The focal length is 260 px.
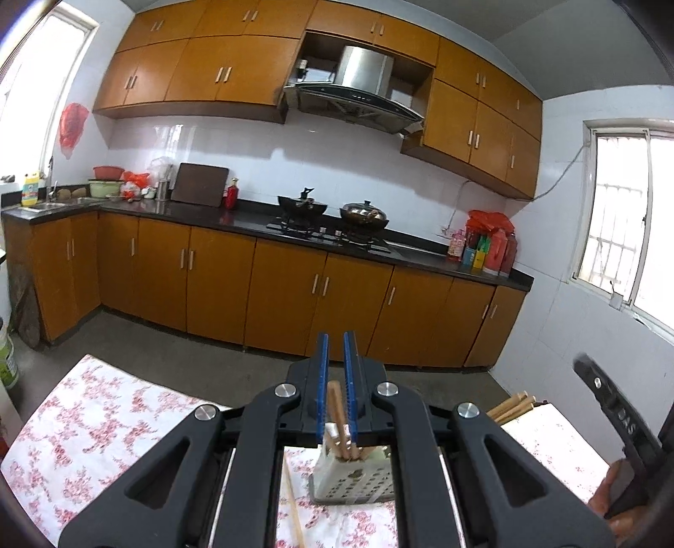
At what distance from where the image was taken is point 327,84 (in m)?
1.18

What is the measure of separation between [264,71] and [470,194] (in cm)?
183.6

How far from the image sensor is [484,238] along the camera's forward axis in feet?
6.11

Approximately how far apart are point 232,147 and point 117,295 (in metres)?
1.33

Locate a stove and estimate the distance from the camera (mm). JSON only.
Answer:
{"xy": [329, 232], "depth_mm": 1532}

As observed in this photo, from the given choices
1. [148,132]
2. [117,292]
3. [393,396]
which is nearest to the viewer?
[393,396]

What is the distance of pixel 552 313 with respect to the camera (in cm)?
134.6

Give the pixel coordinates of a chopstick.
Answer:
(337, 406)

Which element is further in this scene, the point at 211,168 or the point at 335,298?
the point at 211,168

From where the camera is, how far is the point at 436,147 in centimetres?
144.8

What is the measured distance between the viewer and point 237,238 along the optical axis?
1.28 m

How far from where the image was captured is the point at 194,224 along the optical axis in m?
1.23

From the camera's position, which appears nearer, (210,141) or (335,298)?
(335,298)

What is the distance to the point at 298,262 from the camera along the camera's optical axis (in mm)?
1358

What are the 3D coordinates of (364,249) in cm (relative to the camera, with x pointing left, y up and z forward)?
(-15.4, 13.3, 142.6)

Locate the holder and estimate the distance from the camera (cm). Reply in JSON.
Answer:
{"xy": [354, 482], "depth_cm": 22.9}

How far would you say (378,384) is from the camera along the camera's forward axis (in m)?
0.08

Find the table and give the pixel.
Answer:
(97, 426)

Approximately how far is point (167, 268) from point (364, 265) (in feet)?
3.71

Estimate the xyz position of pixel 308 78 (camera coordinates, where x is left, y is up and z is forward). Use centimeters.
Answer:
(20.6, 146.2, 153.3)

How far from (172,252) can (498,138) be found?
7.533ft
